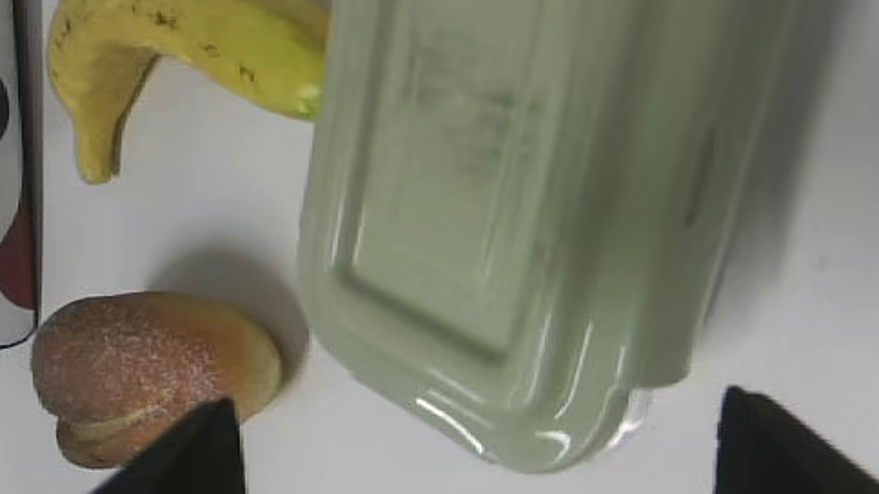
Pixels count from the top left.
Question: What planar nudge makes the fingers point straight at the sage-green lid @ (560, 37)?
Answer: 17 mm right, 43 mm up

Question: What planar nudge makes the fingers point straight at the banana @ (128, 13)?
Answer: 117 mm left, 24 mm up

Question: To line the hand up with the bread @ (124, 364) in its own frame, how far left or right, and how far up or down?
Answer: 115 mm left, 81 mm down

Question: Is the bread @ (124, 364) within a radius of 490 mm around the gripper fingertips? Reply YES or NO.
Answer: YES

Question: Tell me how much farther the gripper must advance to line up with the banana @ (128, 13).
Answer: 224 mm

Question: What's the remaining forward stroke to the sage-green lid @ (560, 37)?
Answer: 71 mm

